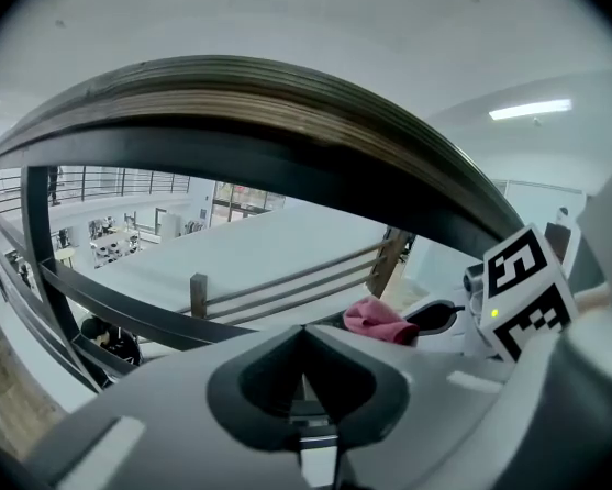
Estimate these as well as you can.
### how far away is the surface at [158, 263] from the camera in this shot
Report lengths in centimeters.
138.3

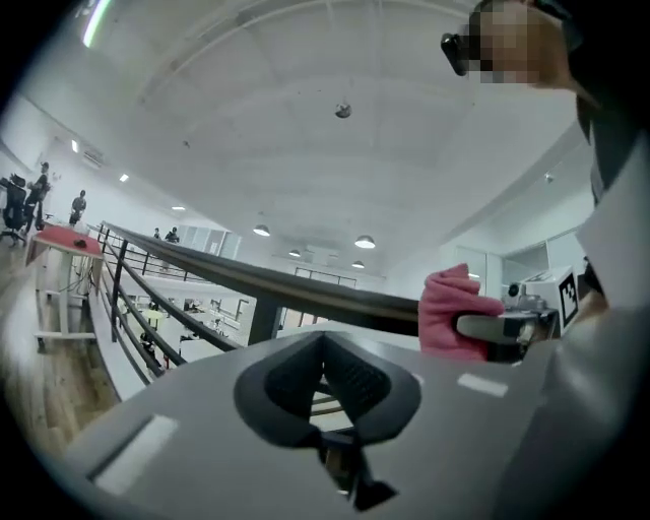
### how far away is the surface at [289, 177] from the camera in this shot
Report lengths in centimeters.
335.3

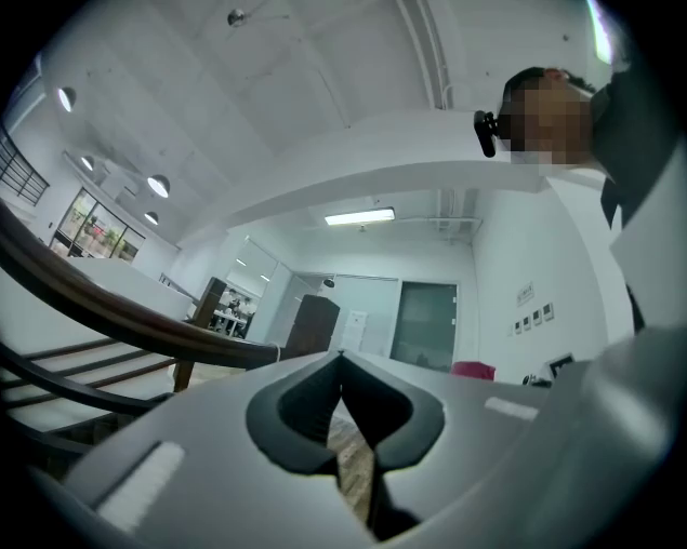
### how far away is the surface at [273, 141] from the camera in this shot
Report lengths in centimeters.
197.8

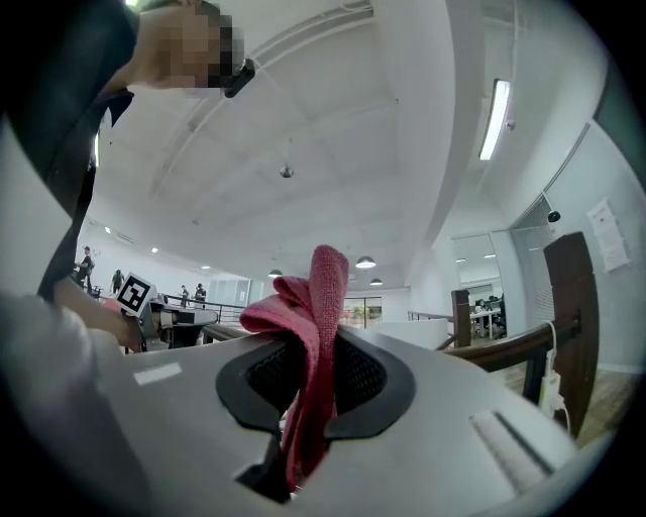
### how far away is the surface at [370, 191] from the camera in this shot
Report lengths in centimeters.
285.0

